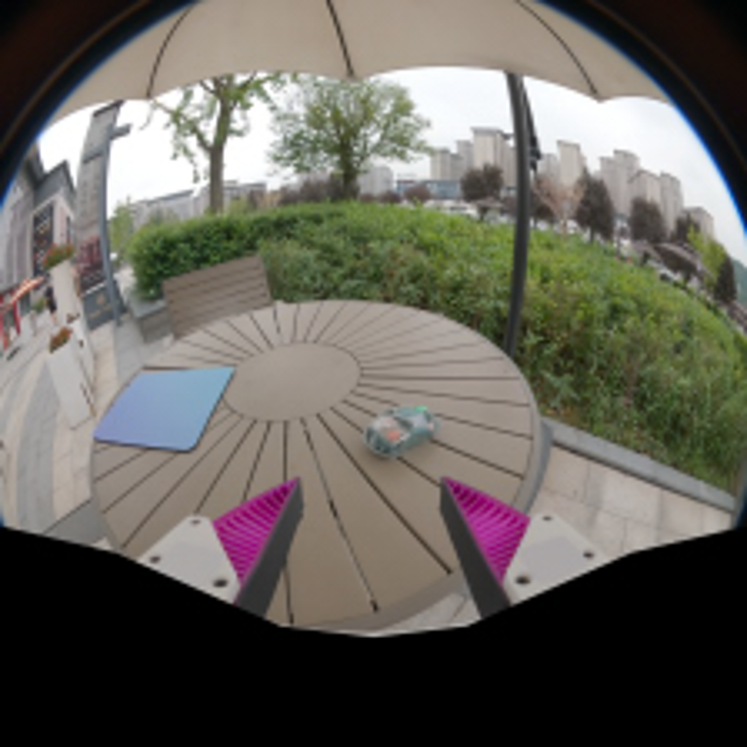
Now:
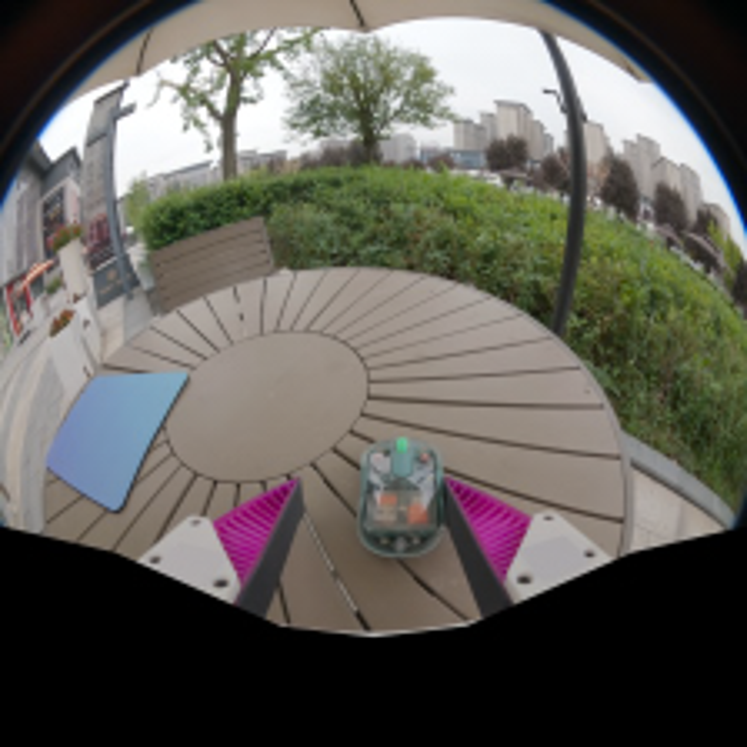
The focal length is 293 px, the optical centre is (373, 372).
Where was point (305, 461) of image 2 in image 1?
[327, 408]
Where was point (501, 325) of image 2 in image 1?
[451, 335]
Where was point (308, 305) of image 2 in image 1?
[313, 326]
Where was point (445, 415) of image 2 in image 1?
[409, 383]
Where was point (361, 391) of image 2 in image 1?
[357, 373]
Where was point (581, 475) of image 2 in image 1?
[499, 412]
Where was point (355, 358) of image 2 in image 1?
[351, 357]
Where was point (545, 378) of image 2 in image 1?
[477, 364]
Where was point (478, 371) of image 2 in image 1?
[431, 361]
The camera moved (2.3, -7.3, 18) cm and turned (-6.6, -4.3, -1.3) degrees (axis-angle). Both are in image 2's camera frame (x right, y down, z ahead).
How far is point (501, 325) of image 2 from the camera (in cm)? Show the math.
Same point in image 1: (451, 335)
Lens distortion: too large to triangulate
Estimated depth ~ 39.8 cm
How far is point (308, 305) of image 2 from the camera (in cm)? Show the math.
Same point in image 1: (313, 326)
Lens distortion: small
Without the rotation = (313, 326) rotated by (6.6, 4.3, 1.3) degrees = (336, 290)
Disparity in x = 336 - 308 = 28 px
Pixels from centre = 336 - 373 = -37 px
Depth = (focal length * move right - pixels from centre * move ahead) / disparity = (293 * 2.3 - (-37) * 18) / 28 = (673.9 - (-666)) / 28 = 1339.9 / 28 = 47.9 cm
